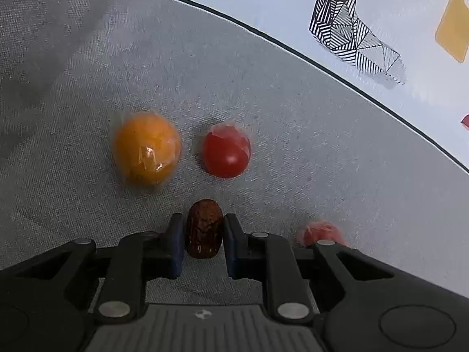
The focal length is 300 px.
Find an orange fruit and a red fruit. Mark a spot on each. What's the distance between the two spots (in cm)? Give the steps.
Orange fruit: at (147, 142), depth ≈ 15.4 cm
Red fruit: at (227, 145), depth ≈ 17.5 cm
Difference in the image plane ≈ 4.2 cm
Depth difference = 17.5 − 15.4 = 2.1 cm
Straight-line distance = √(difference in the image plane² + depth difference²) = √(4.2² + 2.1²) = 4.7 cm
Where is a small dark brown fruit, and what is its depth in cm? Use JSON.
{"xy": [204, 232], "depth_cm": 14.7}
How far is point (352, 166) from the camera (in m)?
0.22
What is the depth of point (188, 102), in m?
0.20
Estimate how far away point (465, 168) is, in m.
0.27
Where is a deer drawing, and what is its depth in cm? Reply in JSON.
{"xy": [336, 25], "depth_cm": 26.3}
